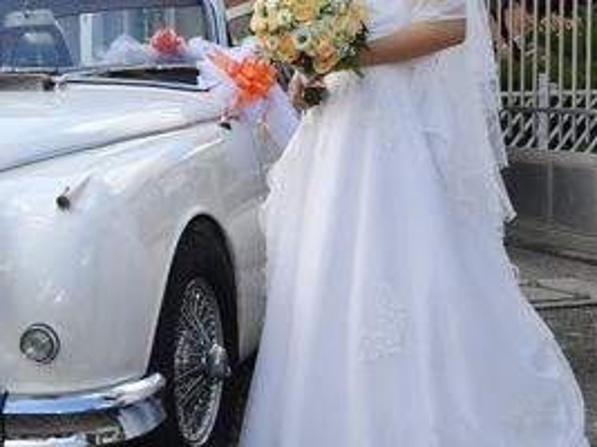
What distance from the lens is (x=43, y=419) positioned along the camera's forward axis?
160 inches

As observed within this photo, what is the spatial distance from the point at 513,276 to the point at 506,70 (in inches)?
277

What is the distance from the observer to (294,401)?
4554mm

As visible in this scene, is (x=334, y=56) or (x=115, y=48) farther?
(x=115, y=48)

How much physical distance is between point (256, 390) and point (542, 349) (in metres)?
0.84

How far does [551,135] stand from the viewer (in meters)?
10.9

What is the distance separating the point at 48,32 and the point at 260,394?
1.90m

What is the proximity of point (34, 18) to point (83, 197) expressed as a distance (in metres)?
1.81

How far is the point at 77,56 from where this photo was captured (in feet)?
19.0

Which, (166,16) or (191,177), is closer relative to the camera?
(191,177)

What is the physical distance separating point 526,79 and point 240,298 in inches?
249

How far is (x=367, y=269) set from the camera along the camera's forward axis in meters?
4.57

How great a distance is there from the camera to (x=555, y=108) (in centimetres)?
1073

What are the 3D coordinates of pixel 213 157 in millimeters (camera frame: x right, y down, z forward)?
(-278, -216, 5154)

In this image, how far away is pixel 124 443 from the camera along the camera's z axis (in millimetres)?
4182

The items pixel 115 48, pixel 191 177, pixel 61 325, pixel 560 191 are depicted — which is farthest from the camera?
pixel 560 191

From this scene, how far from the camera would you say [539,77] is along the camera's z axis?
36.0ft

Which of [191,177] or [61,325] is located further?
[191,177]

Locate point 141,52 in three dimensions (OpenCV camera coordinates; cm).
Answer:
(-58, -63, 579)

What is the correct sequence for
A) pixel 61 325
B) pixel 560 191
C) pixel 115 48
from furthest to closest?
1. pixel 560 191
2. pixel 115 48
3. pixel 61 325

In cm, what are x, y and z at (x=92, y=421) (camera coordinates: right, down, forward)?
(-54, 52, 411)

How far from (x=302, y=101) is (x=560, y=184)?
619 cm

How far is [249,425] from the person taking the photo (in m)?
4.66
